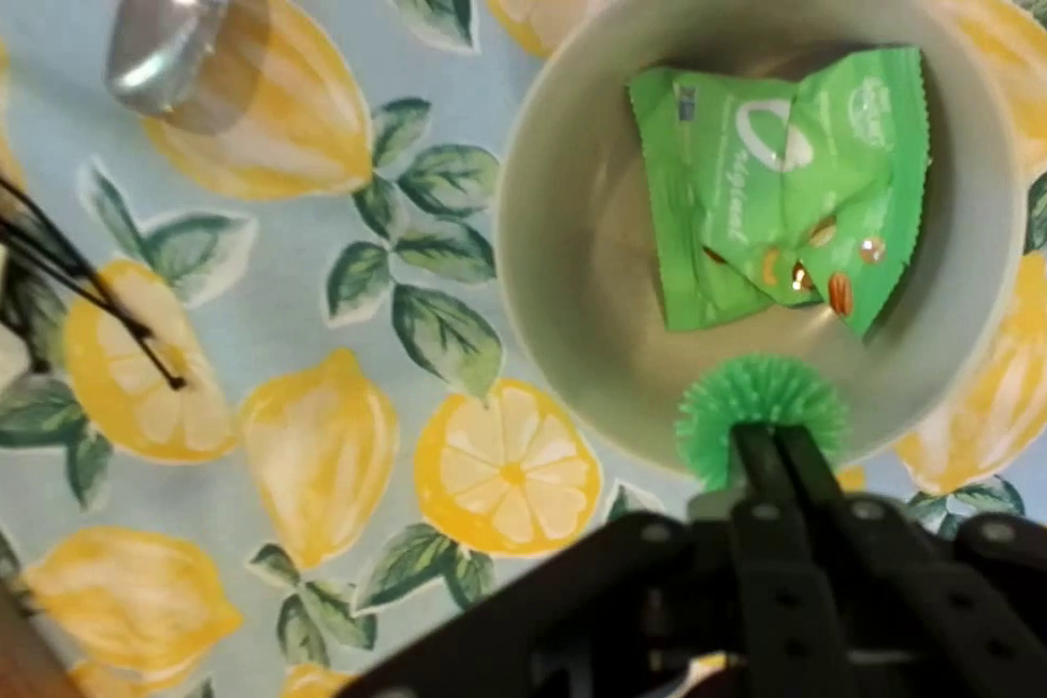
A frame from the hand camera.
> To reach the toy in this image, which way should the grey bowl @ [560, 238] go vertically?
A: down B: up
A
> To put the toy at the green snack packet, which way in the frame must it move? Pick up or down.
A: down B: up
B
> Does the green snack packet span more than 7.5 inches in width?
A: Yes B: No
B
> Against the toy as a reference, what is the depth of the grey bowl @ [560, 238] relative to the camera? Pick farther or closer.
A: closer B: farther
B
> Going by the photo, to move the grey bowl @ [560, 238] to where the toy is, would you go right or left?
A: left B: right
B
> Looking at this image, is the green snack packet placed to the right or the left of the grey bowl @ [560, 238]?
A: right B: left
A
